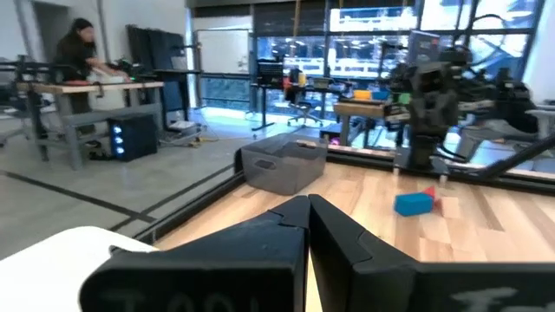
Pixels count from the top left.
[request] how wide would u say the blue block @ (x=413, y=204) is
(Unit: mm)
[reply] 40
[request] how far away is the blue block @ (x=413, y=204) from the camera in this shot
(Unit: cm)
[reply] 51.1
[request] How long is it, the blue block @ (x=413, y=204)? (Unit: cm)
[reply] 7.4
